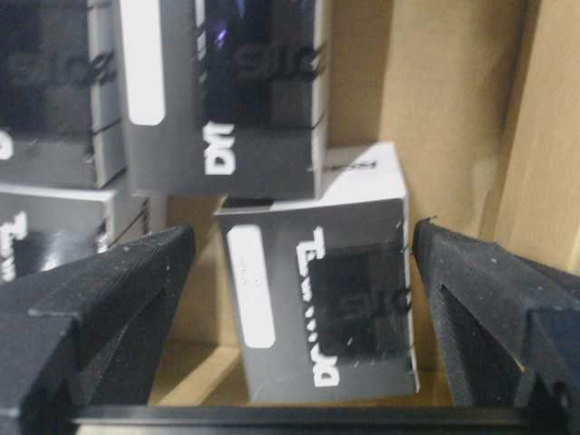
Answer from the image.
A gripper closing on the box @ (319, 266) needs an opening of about 1.8 inches.
